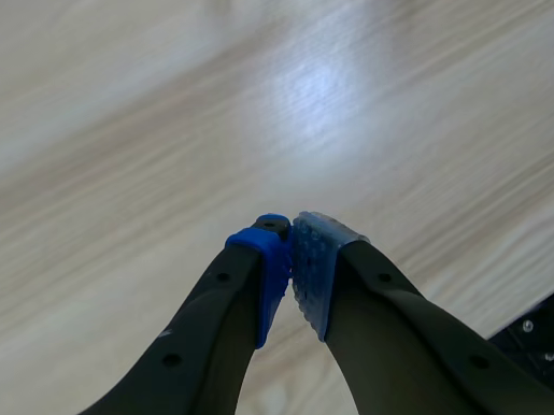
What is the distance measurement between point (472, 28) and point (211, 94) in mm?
153

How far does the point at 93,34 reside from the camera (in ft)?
0.811

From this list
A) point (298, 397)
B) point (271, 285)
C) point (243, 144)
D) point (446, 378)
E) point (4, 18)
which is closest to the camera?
point (446, 378)

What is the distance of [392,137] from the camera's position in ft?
0.748

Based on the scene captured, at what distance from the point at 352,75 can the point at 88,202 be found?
0.159m

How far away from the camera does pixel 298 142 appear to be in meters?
0.228

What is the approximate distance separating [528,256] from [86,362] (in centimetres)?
22.1

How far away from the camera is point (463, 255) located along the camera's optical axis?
0.211 m

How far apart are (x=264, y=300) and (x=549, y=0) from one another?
257 mm

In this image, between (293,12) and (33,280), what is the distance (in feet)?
0.677

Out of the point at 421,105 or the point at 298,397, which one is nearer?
the point at 298,397

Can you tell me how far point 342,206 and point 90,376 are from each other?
0.149m

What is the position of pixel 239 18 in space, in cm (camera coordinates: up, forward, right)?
(11.1, 24.9, -2.2)

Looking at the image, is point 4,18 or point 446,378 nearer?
point 446,378

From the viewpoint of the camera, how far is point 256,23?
0.248 metres

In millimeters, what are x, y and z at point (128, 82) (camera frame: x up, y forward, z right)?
(72, 238, -85)

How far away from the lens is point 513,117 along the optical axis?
23.0cm

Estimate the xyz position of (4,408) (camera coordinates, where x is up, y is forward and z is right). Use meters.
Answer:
(-0.096, 0.193, -0.130)

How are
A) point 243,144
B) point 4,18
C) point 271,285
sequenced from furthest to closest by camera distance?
1. point 4,18
2. point 243,144
3. point 271,285

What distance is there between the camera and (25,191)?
22.1 centimetres

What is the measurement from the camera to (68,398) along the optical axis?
19.4 cm

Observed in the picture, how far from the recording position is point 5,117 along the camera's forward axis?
0.764 feet

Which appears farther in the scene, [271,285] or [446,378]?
[271,285]
